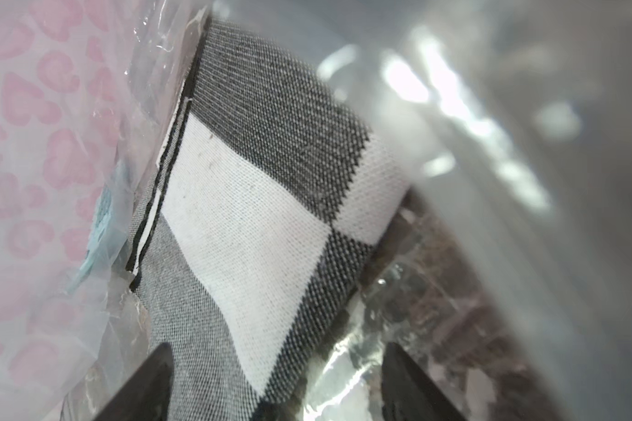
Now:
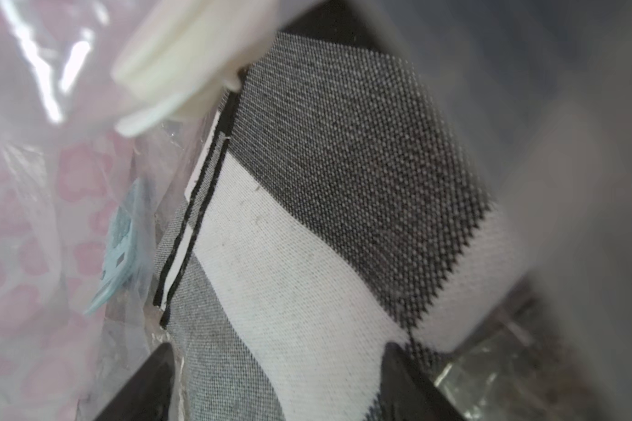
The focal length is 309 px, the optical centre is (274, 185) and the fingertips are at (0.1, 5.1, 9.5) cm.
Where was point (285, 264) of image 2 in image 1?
[232, 199]
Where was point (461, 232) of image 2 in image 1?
[363, 130]
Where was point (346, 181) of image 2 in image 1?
[280, 112]
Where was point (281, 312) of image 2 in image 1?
[229, 244]
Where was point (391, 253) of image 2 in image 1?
[313, 164]
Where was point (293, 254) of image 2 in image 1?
[238, 189]
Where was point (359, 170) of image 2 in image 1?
[290, 101]
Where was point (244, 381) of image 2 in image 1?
[199, 316]
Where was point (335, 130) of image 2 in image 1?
[272, 70]
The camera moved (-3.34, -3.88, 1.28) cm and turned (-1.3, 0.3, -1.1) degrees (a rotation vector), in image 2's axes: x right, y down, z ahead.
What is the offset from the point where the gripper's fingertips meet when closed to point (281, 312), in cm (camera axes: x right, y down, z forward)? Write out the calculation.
In image 1: (229, 244)
Lens distortion: small
With the camera's turn undone = (229, 244) rotated by (1.3, -0.3, 1.1) degrees = (226, 236)
Disparity in y = 236 - 312 = -76 px
Pixels from centre = 236 - 185 = 51 px
Depth = (focal length · move down - pixels from centre · move ahead) / disparity = (309 · (-3.88) - 51 · 1.28) / (-76) = (-1198.92 - 65.28) / (-76) = -1264.2 / (-76) = 16.6 cm
Right of the camera ≈ 0.4 cm
Down from the camera ≈ 6.4 cm
From the fingertips = (right, down, depth) - fingertips = (0.4, 6.4, 16.6) - (0.1, 5.1, 9.5) = (0.3, 1.3, 7.1) cm
If I closed now, would that point be between the fingertips? no
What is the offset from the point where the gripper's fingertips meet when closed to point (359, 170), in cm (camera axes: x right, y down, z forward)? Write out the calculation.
In image 1: (290, 101)
Lens distortion: small
With the camera's turn undone = (290, 101) rotated by (1.3, -0.3, 1.1) degrees = (290, 94)
Disparity in y = 94 - 170 = -76 px
Pixels from centre = 94 - 185 = -91 px
Depth = (focal length · move down - pixels from centre · move ahead) / disparity = (309 · (-3.88) - (-91) · 1.28) / (-76) = (-1198.92 - (-116.48)) / (-76) = -1082.44 / (-76) = 14.2 cm
Right of the camera = (x - centre x) · depth / focal length = (359 - 274) · 14.2 / 309 = 3.9 cm
Down from the camera = (y - centre y) · depth / focal length = (170 - 185) · 14.2 / 309 = -0.7 cm
From the fingertips = (right, down, depth) - fingertips = (3.9, -0.7, 14.2) - (0.1, 5.1, 9.5) = (3.8, -5.8, 4.7) cm
If I closed now, would that point be between the fingertips? no
